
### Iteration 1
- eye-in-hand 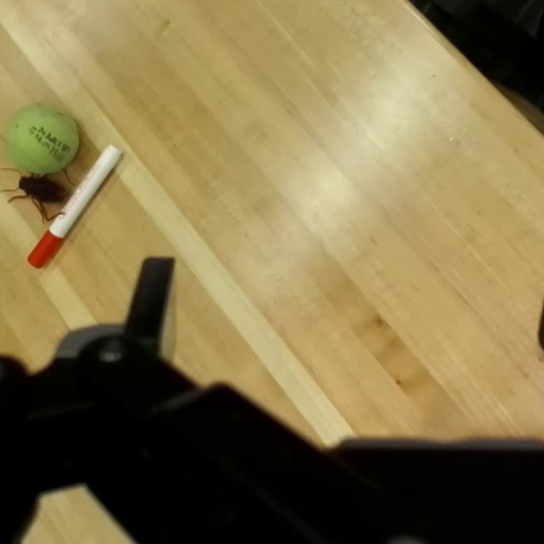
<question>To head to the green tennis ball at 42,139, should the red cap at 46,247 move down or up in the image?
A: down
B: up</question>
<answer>B</answer>
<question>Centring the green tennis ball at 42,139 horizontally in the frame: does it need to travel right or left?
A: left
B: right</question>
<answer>B</answer>

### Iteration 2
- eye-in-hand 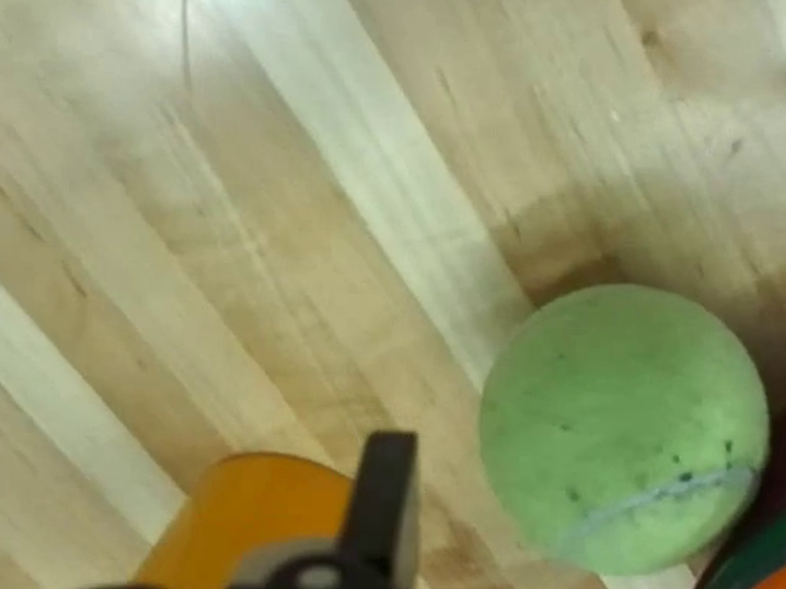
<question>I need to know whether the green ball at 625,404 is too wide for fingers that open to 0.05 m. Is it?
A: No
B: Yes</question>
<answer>B</answer>
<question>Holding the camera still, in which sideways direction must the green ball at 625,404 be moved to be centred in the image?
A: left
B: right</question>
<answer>A</answer>
